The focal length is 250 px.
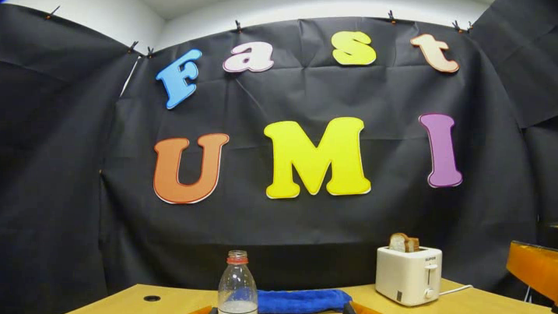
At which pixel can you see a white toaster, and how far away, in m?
(408,273), 0.447 m

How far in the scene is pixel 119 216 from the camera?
0.814m

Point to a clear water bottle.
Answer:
[239,310]

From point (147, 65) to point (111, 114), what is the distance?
392 millimetres

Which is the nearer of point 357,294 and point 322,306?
point 322,306

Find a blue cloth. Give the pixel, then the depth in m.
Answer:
(302, 301), 0.525 m

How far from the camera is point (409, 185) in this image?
0.732m

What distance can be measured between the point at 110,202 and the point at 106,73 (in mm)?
727

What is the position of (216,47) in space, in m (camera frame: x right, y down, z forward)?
(-0.308, -0.643, 1.130)

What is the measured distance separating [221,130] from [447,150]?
830mm

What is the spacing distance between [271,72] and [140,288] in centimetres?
105.3

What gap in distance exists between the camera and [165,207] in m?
0.801

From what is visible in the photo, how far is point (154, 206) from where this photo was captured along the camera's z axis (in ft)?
2.653

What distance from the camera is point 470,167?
71.2cm

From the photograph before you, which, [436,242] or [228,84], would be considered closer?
[436,242]

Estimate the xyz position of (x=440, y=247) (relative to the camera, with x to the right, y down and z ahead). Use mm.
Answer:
(554, 319, 665)

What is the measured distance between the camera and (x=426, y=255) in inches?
17.55

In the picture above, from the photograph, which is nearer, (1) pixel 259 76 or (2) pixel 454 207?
(2) pixel 454 207

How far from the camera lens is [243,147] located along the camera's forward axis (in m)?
0.865

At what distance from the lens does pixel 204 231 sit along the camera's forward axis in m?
0.747
